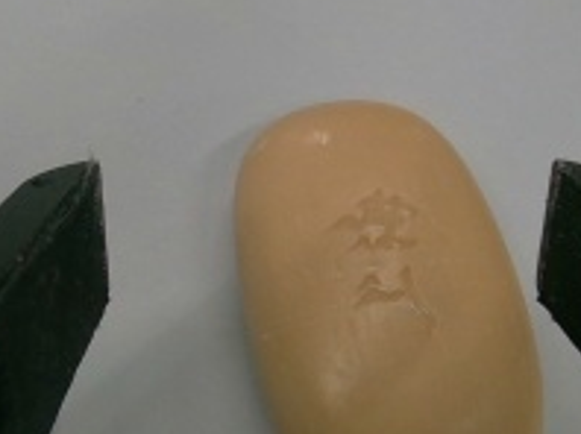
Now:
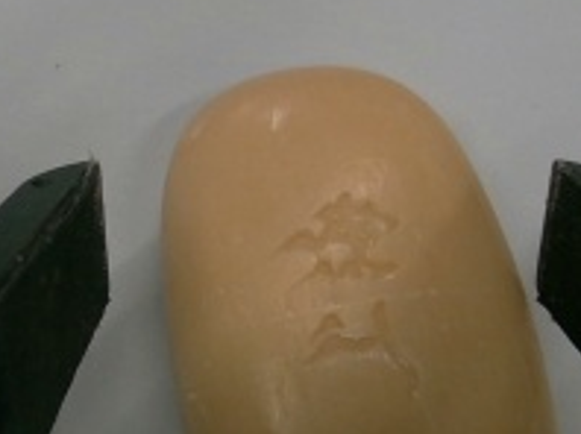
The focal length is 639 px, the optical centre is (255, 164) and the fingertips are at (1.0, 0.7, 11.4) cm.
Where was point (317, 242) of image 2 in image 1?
[359, 224]
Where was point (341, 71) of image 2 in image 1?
[371, 103]
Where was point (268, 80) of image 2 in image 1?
[313, 110]
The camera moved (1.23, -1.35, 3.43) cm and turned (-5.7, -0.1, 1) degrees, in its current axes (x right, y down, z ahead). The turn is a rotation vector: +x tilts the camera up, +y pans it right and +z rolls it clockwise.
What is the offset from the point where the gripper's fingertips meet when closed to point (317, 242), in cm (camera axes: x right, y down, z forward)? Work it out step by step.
Match in image 1: (359, 224)
Lens distortion: small
Corrected for the turn = (359, 224) rotated by (5.7, 0.1, -1) degrees = (360, 158)
Disparity in y = 158 - 242 = -84 px
Pixels from centre = 158 - 164 = -6 px
Depth = (focal length · move down - pixels from centre · move ahead) / disparity = (639 · (-1.35) - (-6) · 3.43) / (-84) = (-862.65 - (-20.58)) / (-84) = -842.07 / (-84) = 10.0 cm
Right of the camera = (x - centre x) · depth / focal length = (317 - 255) · 10.0 / 639 = 1.0 cm
Down from the camera = (y - centre y) · depth / focal length = (242 - 164) · 10.0 / 639 = 1.2 cm
From the fingertips = (right, down, depth) - fingertips = (1.0, 1.2, 10.0) - (1.0, 0.7, 11.4) = (0.0, 0.5, -1.4) cm
Between the fingers? yes
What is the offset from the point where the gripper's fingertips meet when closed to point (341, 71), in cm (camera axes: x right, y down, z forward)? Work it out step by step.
Match in image 1: (371, 103)
Lens distortion: small
Corrected for the turn = (371, 103) rotated by (5.7, 0.1, -1) degrees = (372, 36)
Disparity in y = 36 - 71 = -35 px
Pixels from centre = 36 - 164 = -128 px
Depth = (focal length · move down - pixels from centre · move ahead) / disparity = (639 · (-1.35) - (-128) · 3.43) / (-35) = (-862.65 - (-439.04)) / (-35) = -423.61 / (-35) = 12.1 cm
Right of the camera = (x - centre x) · depth / focal length = (341 - 255) · 12.1 / 639 = 1.6 cm
Down from the camera = (y - centre y) · depth / focal length = (71 - 164) · 12.1 / 639 = -1.8 cm
From the fingertips = (right, down, depth) - fingertips = (1.6, -1.8, 12.1) - (1.0, 0.7, 11.4) = (0.6, -2.5, 0.7) cm
Between the fingers? no
